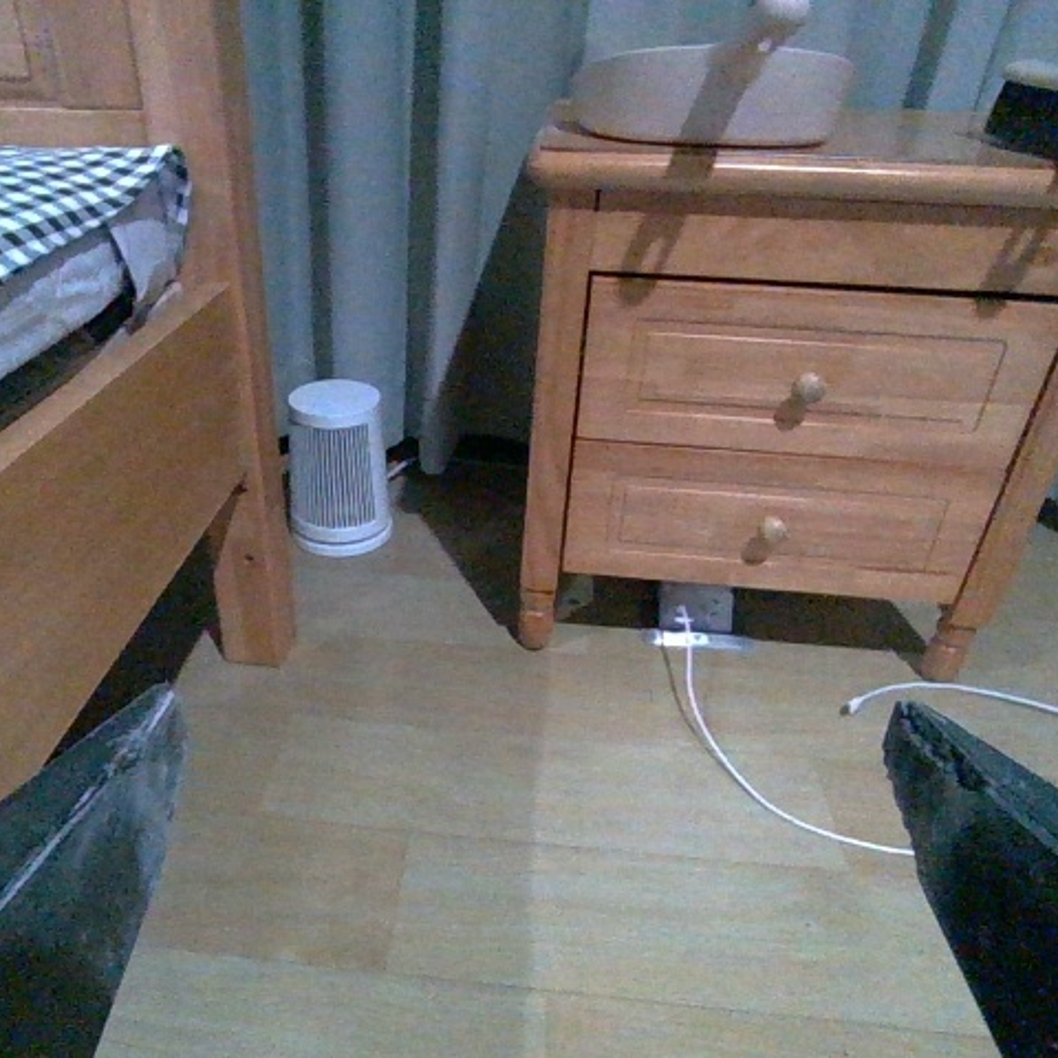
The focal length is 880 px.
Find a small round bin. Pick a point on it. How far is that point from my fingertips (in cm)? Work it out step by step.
Where the fingertips would meet: pixel (532, 726), depth ≈ 10.2 cm
Small round bin: pixel (340, 512), depth ≈ 103.4 cm
Forward = object depth - fingertip depth = 103.4 - 10.2 = 93.2 cm
Right of the fingertips ≈ -14.3 cm
Down from the fingertips ≈ -5.4 cm
Straight-line distance = √(forward² + right² + down²) = √(93.2² + (-14.3)² + (-5.4)²) = 94.4 cm
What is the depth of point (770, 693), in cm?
89.3
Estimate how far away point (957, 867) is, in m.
0.088
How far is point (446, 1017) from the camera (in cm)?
61.8
